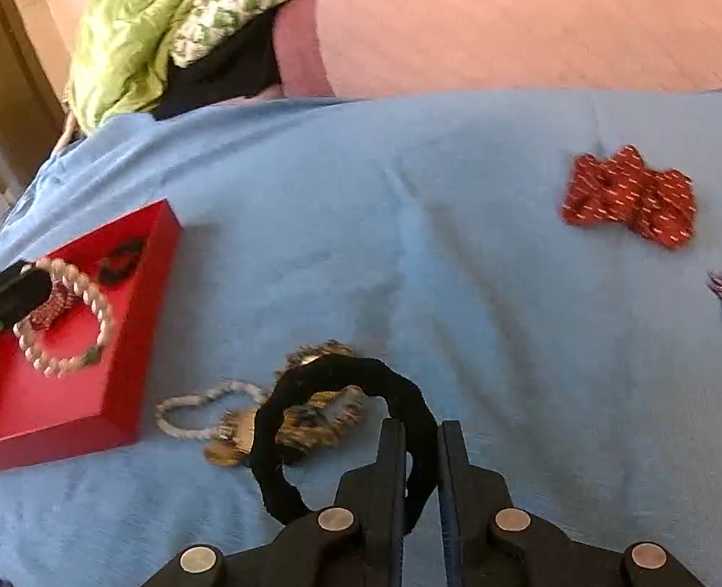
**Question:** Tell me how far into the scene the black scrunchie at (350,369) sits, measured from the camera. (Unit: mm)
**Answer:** 127 mm

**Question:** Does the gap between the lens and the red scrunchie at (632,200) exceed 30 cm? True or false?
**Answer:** false

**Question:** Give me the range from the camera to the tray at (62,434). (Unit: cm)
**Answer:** 22.4 cm

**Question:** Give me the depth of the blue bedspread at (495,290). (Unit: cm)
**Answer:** 24.3 cm

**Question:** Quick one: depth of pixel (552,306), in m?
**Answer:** 0.223 m

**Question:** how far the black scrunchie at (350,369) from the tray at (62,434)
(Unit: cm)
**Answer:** 22.1 cm

